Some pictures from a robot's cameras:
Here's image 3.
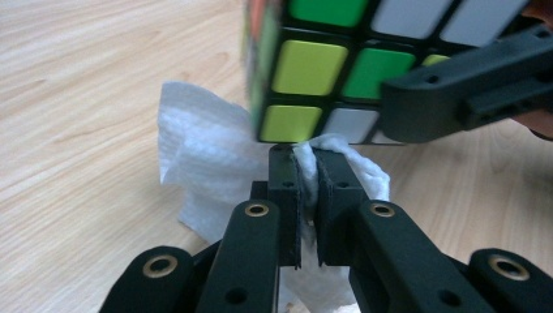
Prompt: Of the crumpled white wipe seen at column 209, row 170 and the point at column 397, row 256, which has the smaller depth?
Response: Of the crumpled white wipe seen at column 209, row 170 and the point at column 397, row 256, nearest the camera position is the point at column 397, row 256.

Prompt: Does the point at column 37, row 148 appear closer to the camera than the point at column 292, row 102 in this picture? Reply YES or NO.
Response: NO

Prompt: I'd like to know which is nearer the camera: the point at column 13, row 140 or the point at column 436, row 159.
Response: Looking at the point at column 13, row 140 and the point at column 436, row 159, the camera sits closer to the point at column 13, row 140.

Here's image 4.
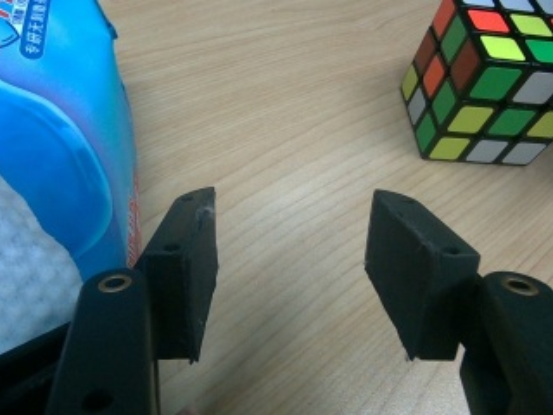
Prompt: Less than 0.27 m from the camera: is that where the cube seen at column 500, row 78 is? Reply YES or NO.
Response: YES

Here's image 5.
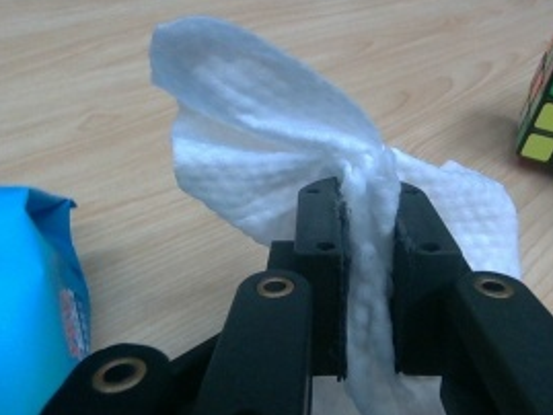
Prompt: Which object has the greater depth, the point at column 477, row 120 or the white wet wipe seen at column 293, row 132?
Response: Of the pair the point at column 477, row 120 and the white wet wipe seen at column 293, row 132, the one farther out is the point at column 477, row 120.

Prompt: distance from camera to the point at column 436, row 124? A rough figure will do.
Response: From where the picture was taken, the point at column 436, row 124 is about 0.26 m away.

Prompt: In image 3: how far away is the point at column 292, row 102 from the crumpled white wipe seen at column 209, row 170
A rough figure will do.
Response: Straight-line distance, the crumpled white wipe seen at column 209, row 170 to the point at column 292, row 102: 0.04 m.

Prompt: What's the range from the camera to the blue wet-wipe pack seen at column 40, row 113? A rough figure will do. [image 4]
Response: Measured from the camera, the blue wet-wipe pack seen at column 40, row 113 is 0.10 m away.

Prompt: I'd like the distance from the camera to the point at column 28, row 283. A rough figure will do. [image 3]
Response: Seen from the camera, the point at column 28, row 283 lies at a depth of 0.12 m.

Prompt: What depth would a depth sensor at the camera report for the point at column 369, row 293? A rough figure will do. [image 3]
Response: The point at column 369, row 293 lies at roughly 0.07 m from the camera.

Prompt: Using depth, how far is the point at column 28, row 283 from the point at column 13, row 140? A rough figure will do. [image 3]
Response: From the point at column 28, row 283 to the point at column 13, row 140 it is 0.09 m.

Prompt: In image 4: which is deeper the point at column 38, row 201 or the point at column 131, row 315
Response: Looking at the point at column 38, row 201 and the point at column 131, row 315, the one further back is the point at column 38, row 201.

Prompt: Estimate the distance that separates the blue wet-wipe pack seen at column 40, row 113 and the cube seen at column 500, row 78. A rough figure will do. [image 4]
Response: Between the blue wet-wipe pack seen at column 40, row 113 and the cube seen at column 500, row 78, the distance is 0.16 m.

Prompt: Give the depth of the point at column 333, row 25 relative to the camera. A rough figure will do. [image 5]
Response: The camera sees the point at column 333, row 25 at a depth of 0.34 m.

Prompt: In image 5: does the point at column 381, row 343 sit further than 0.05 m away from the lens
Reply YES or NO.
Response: YES

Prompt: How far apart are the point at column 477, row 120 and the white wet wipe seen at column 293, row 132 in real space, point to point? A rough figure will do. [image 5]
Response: The straight-line distance between the point at column 477, row 120 and the white wet wipe seen at column 293, row 132 is 0.19 m.

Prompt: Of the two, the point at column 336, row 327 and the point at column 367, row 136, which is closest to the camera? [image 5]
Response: Comparing how far the point at column 336, row 327 and the point at column 367, row 136 are from the camera, the nearer is the point at column 336, row 327.

